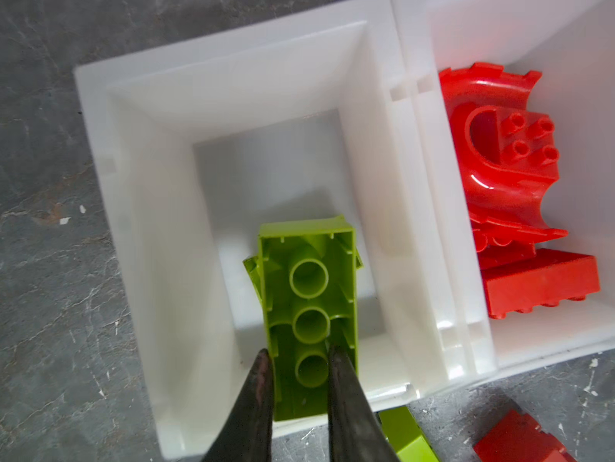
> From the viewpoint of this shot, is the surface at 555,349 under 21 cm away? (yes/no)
Yes.
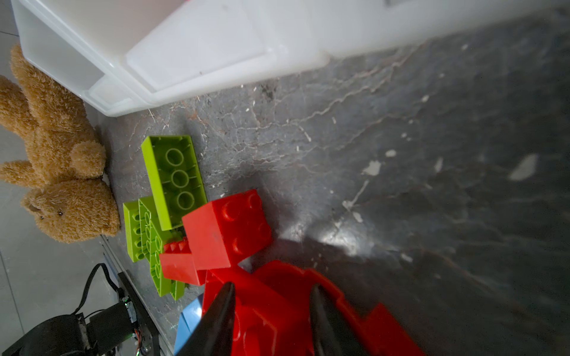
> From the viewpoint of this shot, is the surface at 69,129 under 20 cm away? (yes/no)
No.
